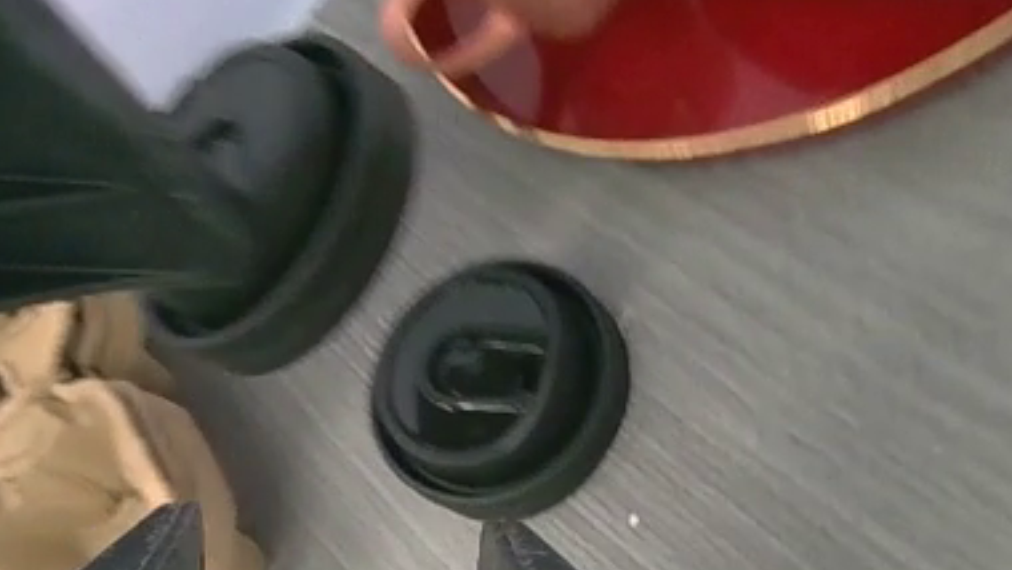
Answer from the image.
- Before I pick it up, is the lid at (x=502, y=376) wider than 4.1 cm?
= yep
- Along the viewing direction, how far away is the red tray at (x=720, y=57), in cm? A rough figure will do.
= 35
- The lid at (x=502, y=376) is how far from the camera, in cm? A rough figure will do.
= 34
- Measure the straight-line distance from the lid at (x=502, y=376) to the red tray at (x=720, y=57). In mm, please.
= 133
